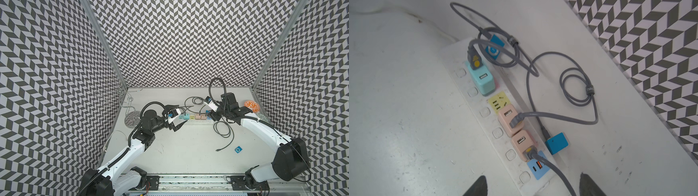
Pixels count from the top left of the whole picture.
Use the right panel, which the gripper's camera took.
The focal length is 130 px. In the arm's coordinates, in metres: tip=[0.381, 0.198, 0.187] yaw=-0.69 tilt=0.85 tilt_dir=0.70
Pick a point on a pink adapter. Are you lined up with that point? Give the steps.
Pink adapter: at (522, 145)
Spot straight below the gripper: (510, 170)
Gap right in the image ≈ 0.016 m
Gap up in the image ≈ 0.037 m
Image right, in the arm's axes = (cos(yaw), sin(yaw)) = (cos(-0.69), sin(-0.69)) = (0.771, -0.637)
Image up, in the arm's axes = (-sin(yaw), cos(yaw)) = (0.637, 0.771)
Move = gap right × image right + gap up × image up = 0.016 × (0.771, -0.637) + 0.037 × (0.637, 0.771) = (0.036, 0.018) m
Goal = tip + move = (0.381, 0.198) + (0.036, 0.018) = (0.417, 0.216) m
Length of the move = √(0.036² + 0.018²) = 0.040 m
Lined up (within 0.02 m)? 0.040 ≥ 0.02, so no
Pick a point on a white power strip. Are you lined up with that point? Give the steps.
White power strip: at (470, 97)
Spot straight below the gripper: (510, 170)
Gap right in the image ≈ -0.079 m
Gap up in the image ≈ 0.113 m
Image right, in the arm's axes = (cos(yaw), sin(yaw)) = (cos(-0.69), sin(-0.69)) = (0.771, -0.637)
Image up, in the arm's axes = (-sin(yaw), cos(yaw)) = (0.637, 0.771)
Move = gap right × image right + gap up × image up = -0.079 × (0.771, -0.637) + 0.113 × (0.637, 0.771) = (0.011, 0.137) m
Goal = tip + move = (0.381, 0.198) + (0.011, 0.137) = (0.392, 0.335) m
Length of the move = √(0.011² + 0.137²) = 0.137 m
Lined up (within 0.02 m)? 0.137 ≥ 0.02, so no
